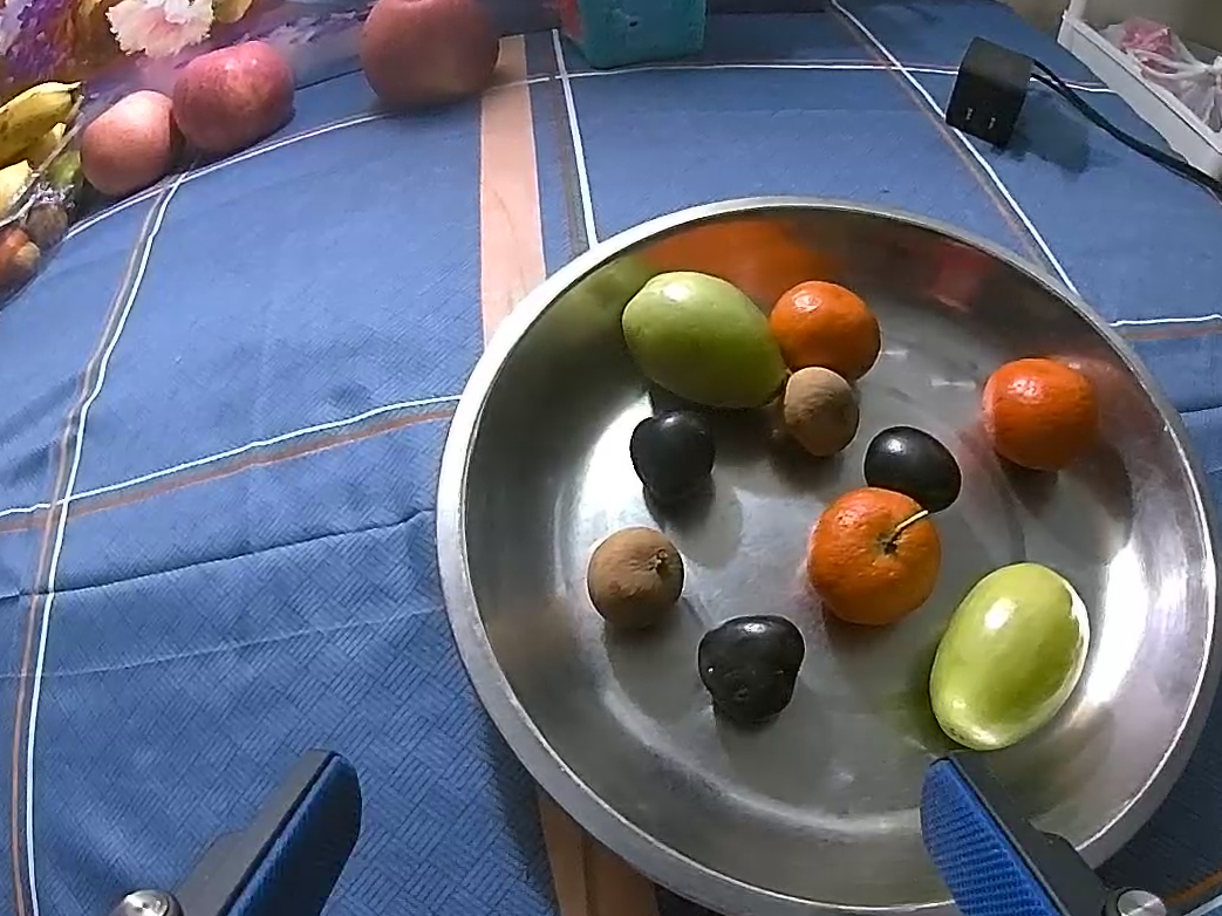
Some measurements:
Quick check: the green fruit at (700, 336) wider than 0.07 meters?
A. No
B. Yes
A
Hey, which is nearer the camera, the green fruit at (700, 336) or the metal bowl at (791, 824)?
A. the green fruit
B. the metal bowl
B
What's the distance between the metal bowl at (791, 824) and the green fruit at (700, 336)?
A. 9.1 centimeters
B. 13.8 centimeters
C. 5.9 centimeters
B
